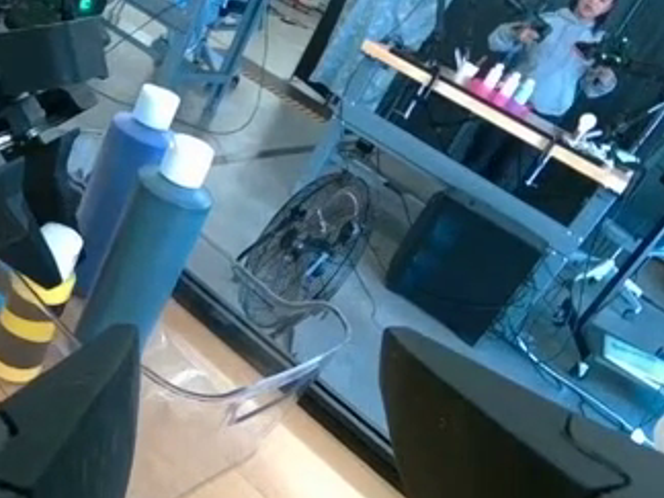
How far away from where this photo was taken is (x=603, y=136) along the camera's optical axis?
10.027 ft

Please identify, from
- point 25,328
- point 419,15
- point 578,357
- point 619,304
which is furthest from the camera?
point 419,15

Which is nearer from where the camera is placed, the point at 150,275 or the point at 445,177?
the point at 150,275

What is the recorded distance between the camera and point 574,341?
3.322 m

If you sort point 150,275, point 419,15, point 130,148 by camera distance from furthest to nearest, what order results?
point 419,15 > point 130,148 > point 150,275

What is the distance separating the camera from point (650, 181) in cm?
339.4

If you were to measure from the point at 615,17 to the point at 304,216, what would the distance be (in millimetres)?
2381

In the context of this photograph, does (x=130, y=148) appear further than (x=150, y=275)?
Yes

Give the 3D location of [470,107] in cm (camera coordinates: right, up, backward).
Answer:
(55.5, 59.0, -292.0)

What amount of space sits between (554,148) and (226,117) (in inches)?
74.48

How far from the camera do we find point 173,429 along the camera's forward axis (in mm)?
316

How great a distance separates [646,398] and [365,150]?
168.8cm

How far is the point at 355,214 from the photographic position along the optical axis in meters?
2.020

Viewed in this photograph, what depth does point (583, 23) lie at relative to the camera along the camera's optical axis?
3349mm

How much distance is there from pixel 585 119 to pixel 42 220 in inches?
114.23

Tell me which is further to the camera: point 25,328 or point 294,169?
point 294,169

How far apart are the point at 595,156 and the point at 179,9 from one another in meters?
2.048

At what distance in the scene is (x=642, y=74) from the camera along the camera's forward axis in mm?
3269

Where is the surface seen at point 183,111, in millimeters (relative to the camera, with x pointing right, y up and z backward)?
(-843, 775, -3663)

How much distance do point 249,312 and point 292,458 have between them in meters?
0.140

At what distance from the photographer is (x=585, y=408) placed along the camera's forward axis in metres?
2.877

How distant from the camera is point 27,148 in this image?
1.115 feet

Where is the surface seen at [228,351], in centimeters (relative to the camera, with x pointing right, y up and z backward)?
(-8.3, -8.1, -52.4)
